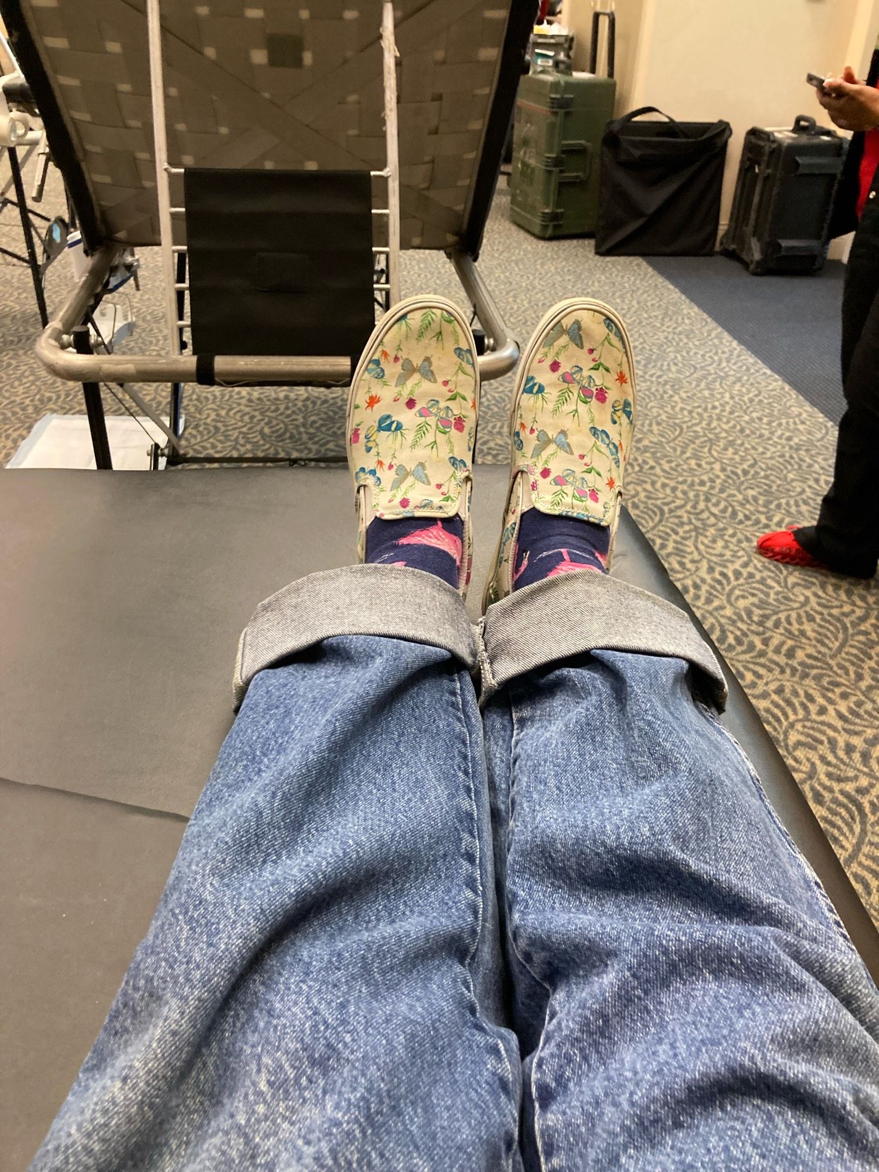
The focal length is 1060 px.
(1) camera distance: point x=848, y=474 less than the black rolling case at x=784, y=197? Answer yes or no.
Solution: Yes.
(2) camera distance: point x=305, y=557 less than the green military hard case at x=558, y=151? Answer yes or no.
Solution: Yes.
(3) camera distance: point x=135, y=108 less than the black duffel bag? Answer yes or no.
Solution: Yes.
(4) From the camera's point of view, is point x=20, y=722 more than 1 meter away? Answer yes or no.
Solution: Yes.
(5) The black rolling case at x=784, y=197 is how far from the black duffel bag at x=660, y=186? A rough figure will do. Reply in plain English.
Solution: The distance from the black duffel bag at x=660, y=186 to the black rolling case at x=784, y=197 is 0.5 meters.
